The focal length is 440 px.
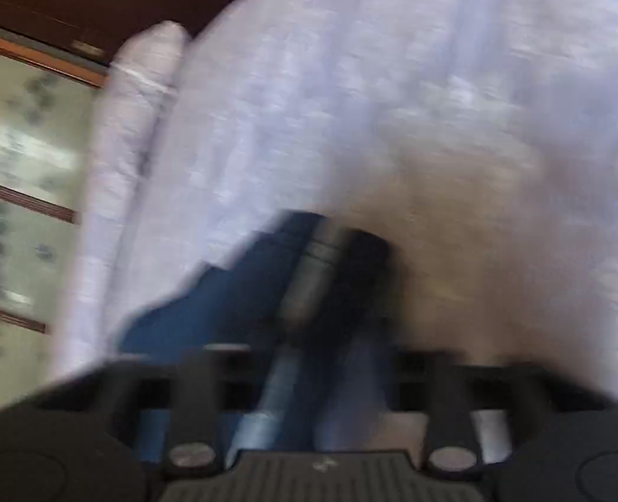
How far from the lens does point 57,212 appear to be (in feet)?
6.68

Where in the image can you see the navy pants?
(237, 294)

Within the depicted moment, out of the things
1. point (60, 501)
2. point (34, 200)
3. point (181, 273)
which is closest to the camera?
point (60, 501)

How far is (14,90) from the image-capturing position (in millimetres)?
1787

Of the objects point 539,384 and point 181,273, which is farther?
point 181,273

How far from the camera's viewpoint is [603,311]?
0.271ft

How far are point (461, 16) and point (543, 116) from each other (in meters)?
0.07

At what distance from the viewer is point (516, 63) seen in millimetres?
120

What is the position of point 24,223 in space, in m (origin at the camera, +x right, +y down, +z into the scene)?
(-1.477, -0.121, 1.963)

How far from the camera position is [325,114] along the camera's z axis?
221 millimetres

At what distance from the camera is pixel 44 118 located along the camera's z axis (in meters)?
1.90

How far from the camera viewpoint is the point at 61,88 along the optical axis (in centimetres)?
190.0

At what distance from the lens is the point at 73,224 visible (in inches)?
81.25

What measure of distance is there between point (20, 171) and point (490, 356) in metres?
2.39

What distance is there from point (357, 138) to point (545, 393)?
0.14 m

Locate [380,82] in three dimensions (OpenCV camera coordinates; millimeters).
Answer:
(32, -74, 185)

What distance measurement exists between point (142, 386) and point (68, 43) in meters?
2.51
